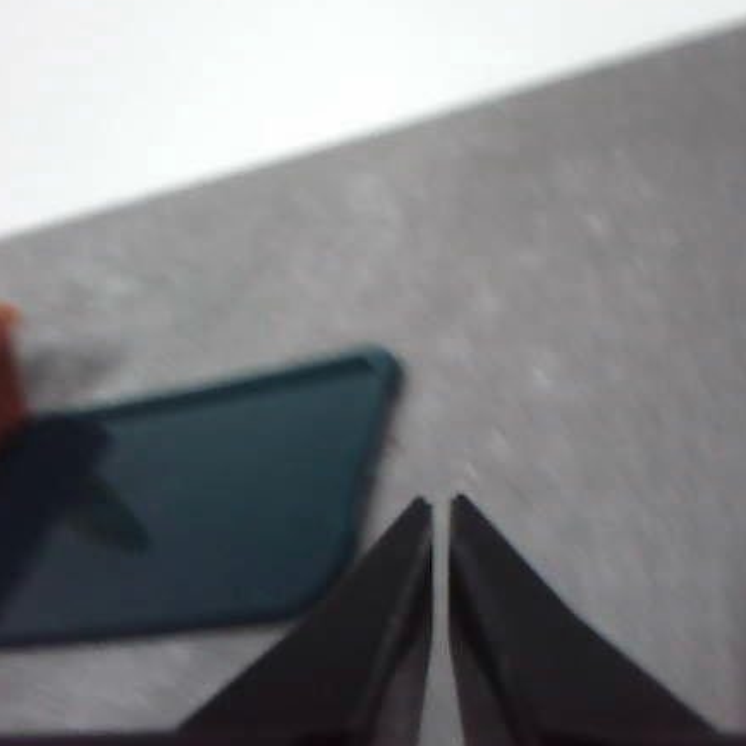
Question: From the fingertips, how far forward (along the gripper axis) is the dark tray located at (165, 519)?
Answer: Roughly 20 centimeters ahead of the tips.

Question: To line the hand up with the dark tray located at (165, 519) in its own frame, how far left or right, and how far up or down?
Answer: The gripper should go 13 centimeters to the left and 14 centimeters down.

